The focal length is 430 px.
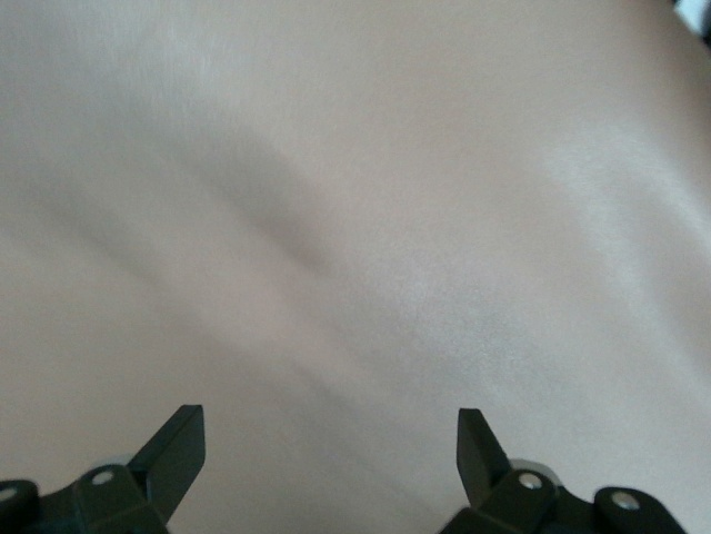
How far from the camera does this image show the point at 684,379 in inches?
11.80

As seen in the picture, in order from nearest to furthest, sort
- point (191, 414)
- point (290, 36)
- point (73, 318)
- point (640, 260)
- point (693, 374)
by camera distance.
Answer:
point (191, 414), point (290, 36), point (73, 318), point (640, 260), point (693, 374)

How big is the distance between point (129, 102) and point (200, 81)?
37mm

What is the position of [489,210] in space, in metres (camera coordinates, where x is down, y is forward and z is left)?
(-0.036, 0.252, -0.076)

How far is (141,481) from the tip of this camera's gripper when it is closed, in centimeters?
7.0

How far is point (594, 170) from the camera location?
253 mm

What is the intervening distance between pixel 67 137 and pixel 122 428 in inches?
6.62

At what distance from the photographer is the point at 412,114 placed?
9.15 inches

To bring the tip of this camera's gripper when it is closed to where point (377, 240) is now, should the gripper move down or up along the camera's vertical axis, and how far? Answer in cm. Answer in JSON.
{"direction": "up", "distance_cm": 8.0}

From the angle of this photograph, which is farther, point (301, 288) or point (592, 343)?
point (592, 343)

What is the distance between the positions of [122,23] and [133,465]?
0.661 ft

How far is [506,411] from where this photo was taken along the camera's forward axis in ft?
0.947

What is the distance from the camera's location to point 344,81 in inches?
8.83

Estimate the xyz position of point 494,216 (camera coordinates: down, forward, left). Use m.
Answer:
(-0.033, 0.253, -0.080)

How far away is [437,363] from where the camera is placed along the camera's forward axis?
0.895 ft

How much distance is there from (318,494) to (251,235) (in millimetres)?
179

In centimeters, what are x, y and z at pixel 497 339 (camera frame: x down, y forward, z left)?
(4.3, 27.4, -8.8)

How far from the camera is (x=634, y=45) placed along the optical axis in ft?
0.778

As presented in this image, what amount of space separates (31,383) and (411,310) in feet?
0.734

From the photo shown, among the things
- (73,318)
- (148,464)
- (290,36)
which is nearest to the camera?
(148,464)

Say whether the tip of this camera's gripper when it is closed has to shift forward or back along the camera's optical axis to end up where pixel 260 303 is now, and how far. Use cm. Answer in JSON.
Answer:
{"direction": "forward", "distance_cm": 8.5}

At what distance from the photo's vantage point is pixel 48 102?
0.210 m

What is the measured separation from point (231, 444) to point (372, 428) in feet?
0.295

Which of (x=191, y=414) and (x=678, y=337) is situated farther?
(x=678, y=337)

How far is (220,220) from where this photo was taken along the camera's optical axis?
235mm

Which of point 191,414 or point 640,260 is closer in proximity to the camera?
point 191,414

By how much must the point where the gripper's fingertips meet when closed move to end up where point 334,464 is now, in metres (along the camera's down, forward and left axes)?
(0.065, 0.118, 0.005)
